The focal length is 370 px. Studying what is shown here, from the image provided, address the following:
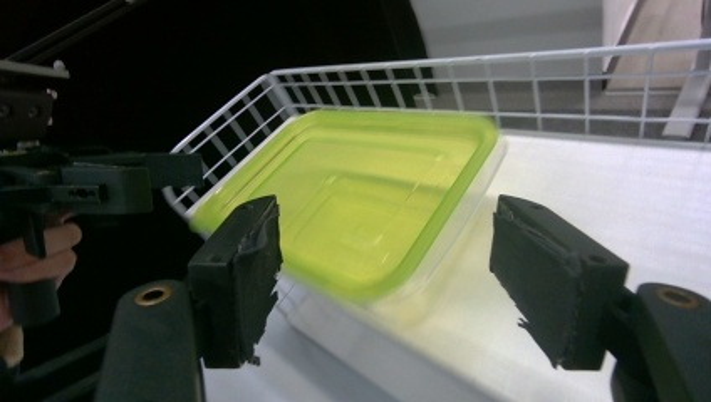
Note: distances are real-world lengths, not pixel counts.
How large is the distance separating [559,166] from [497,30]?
795 millimetres

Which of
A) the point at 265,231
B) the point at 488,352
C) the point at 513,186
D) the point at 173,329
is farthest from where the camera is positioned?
the point at 513,186

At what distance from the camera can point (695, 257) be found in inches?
12.36

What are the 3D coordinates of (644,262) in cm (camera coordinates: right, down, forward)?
(26.2, 5.6, 32.6)

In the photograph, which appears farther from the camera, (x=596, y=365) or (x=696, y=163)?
(x=696, y=163)

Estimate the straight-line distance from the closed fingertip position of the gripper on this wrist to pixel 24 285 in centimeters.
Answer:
25.0

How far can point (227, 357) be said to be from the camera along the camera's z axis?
0.239 feet

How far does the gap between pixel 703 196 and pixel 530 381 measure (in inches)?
9.83

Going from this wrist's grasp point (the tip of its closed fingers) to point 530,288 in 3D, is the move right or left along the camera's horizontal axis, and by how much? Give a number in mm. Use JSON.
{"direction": "right", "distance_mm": 32}

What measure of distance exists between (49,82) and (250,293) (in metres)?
0.248

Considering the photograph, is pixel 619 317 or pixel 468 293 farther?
pixel 468 293

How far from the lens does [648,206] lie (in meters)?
0.361

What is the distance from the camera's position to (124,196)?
0.726 feet

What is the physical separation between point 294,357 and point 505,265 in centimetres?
37.9

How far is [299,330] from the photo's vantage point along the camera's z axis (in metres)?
0.440

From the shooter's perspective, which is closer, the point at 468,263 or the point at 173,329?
the point at 173,329

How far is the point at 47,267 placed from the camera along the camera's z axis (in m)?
0.236

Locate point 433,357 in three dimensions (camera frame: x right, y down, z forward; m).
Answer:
(0.075, 0.150, 0.347)

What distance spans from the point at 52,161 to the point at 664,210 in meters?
0.510

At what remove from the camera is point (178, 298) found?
0.067m

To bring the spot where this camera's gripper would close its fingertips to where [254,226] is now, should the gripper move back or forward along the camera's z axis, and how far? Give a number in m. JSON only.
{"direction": "back", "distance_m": 0.027}

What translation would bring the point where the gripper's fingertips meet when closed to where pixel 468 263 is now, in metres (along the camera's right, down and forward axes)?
(0.116, 0.063, 0.287)

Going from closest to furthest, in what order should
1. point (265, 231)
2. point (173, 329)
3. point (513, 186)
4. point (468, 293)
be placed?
point (173, 329) → point (265, 231) → point (468, 293) → point (513, 186)

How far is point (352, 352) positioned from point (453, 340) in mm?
107

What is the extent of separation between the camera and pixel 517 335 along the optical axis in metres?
0.328

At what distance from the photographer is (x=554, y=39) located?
3.194 ft

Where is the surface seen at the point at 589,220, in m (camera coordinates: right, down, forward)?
(0.244, 0.021, 0.377)
